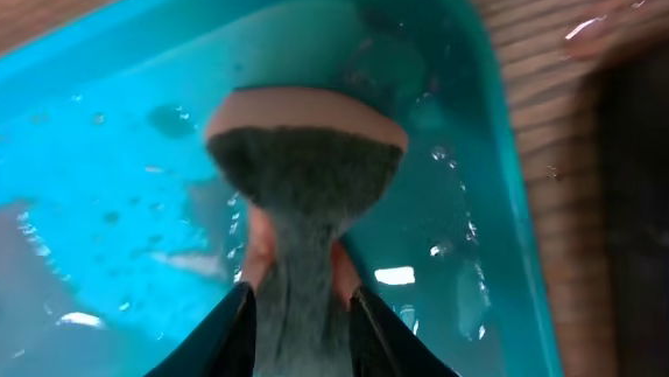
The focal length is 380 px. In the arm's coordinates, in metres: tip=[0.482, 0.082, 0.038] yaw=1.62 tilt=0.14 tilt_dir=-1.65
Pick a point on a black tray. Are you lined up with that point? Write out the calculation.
Black tray: at (642, 190)
Spot straight below the gripper: (317, 221)
Offset right in the picture ≈ 0.092 m
Offset up in the picture ≈ 0.021 m
Picture right, in the arm's axes = (cos(yaw), sin(yaw)) = (cos(1.62), sin(1.62)) = (-0.049, 0.999)
Picture up, in the arm's axes = (-sin(yaw), cos(yaw)) = (-0.999, -0.049)
Move = offset right · picture right + offset up · picture up = 0.092 · (-0.049, 0.999) + 0.021 · (-0.999, -0.049) = (-0.025, 0.091) m
Goal = tip + move = (0.482, 0.082) + (-0.025, 0.091) = (0.457, 0.173) m
Distance to move = √((-0.025)² + 0.091²) = 0.094 m
Lined up (within 0.02 m)? 0.094 ≥ 0.02, so no
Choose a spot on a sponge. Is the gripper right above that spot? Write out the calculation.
Sponge: at (304, 167)
Spot straight below the gripper: (317, 221)
Offset right in the picture ≈ 0.000 m
Offset up in the picture ≈ 0.032 m
Picture right, in the arm's axes = (cos(yaw), sin(yaw)) = (cos(1.62), sin(1.62)) = (-0.049, 0.999)
Picture up, in the arm's axes = (-sin(yaw), cos(yaw)) = (-0.999, -0.049)
Move = offset right · picture right + offset up · picture up = 0.000 · (-0.049, 0.999) + 0.032 · (-0.999, -0.049) = (-0.032, -0.002) m
Goal = tip + move = (0.482, 0.082) + (-0.032, -0.002) = (0.450, 0.080) m
Distance to move = √((-0.032)² + (-0.002)²) = 0.032 m
Lined up (within 0.02 m)? 0.032 ≥ 0.02, so no
